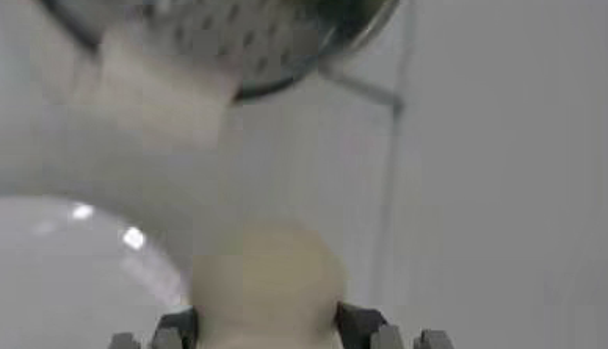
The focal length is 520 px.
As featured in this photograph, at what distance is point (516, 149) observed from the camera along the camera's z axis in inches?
23.97

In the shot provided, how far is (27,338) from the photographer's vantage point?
404mm

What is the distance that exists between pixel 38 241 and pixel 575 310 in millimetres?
558

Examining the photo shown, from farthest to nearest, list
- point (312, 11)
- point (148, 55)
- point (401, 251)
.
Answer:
point (401, 251) > point (312, 11) > point (148, 55)

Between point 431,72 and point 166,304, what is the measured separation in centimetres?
41.6

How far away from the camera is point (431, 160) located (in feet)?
2.037

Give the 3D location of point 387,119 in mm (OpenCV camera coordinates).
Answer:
(101, -67, 655)

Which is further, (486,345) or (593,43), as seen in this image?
(593,43)

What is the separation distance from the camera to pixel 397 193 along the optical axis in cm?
63.1

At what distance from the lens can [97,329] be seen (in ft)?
1.428

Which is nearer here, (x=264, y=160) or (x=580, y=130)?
(x=264, y=160)

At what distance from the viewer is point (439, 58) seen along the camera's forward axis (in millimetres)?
649

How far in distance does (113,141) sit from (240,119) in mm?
137

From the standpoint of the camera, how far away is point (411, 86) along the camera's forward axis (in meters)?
0.665

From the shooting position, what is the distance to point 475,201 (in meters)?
0.598

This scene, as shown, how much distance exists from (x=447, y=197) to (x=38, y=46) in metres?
0.449

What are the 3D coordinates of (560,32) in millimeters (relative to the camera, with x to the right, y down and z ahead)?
(286, -160, 623)

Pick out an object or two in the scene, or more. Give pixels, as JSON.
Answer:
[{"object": "bun", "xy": [268, 288]}]
